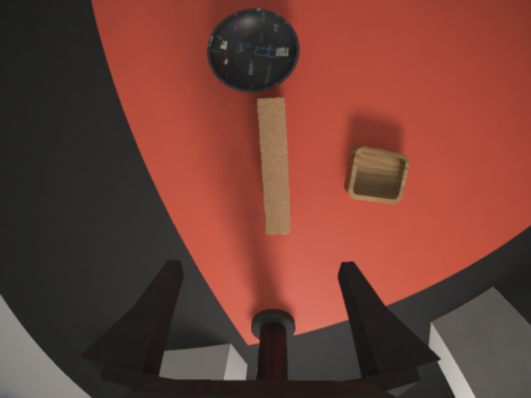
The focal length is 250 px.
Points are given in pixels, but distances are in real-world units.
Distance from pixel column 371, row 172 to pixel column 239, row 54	26.5 cm
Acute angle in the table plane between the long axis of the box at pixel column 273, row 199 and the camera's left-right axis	86°
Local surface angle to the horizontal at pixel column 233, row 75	40°
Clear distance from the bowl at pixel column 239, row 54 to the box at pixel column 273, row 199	1.1 cm
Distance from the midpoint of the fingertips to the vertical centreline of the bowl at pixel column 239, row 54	16.6 cm
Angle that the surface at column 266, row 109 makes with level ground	0°
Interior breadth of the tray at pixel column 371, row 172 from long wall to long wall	6.5 cm
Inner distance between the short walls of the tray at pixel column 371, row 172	7.9 cm
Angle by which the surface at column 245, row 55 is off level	0°
